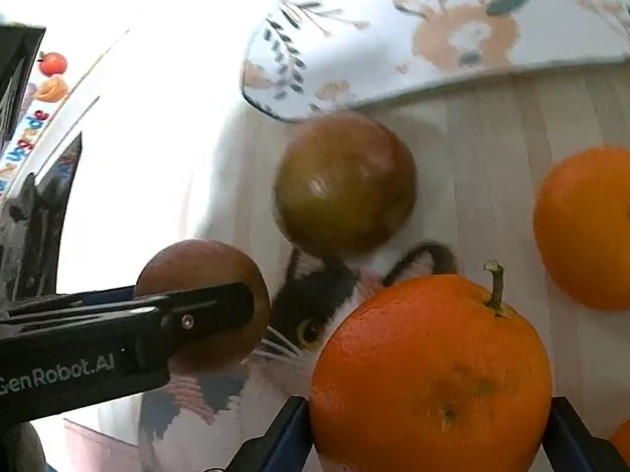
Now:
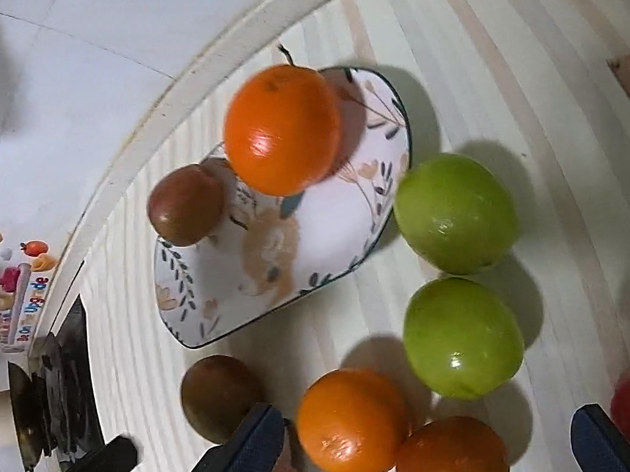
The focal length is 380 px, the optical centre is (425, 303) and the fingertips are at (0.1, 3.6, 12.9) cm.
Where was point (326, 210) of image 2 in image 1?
[559, 20]
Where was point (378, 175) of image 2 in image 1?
[624, 13]
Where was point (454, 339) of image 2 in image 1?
out of view
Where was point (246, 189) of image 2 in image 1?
out of view
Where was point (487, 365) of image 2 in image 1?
out of view
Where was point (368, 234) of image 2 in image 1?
[626, 48]
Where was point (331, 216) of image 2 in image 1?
[567, 26]
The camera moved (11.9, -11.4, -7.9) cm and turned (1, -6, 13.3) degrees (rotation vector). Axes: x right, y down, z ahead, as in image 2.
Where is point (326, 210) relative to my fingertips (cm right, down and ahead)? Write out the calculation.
Same point in image 1: (559, 20)
Lens distortion: too large to triangulate
Estimated depth ~ 23.9 cm
Right of the camera ~ -6.6 cm
Down from the camera ~ -6.2 cm
Offset = (right, down, depth) - fingertips = (-6.6, -6.2, 23.9) - (0.1, 3.6, 12.9) = (-6.7, -9.8, 11.0) cm
If I closed now, would that point be between the fingertips? no
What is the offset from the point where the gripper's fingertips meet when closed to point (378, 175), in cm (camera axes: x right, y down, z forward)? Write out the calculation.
Same point in image 1: (624, 13)
Lens distortion: too large to triangulate
Estimated depth ~ 22.2 cm
Right of the camera ~ -2.9 cm
Down from the camera ~ -7.9 cm
Offset = (right, down, depth) - fingertips = (-2.9, -7.9, 22.2) - (0.1, 3.6, 12.9) = (-3.0, -11.5, 9.3) cm
If I closed now, would that point be between the fingertips? no
